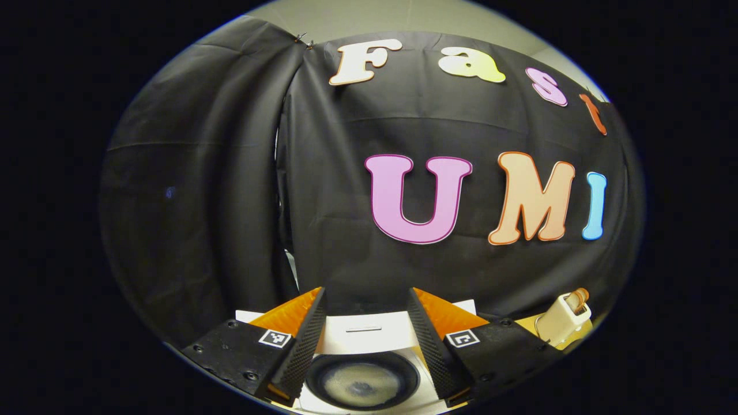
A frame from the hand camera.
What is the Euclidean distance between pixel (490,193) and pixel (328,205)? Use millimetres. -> 493 millimetres
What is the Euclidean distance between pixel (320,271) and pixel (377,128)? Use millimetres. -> 571 millimetres
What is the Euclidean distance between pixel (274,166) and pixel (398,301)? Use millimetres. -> 690 millimetres
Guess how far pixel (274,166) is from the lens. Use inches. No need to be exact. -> 21 inches
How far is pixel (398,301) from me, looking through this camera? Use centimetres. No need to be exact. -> 60 centimetres
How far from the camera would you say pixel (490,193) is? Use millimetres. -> 444 millimetres
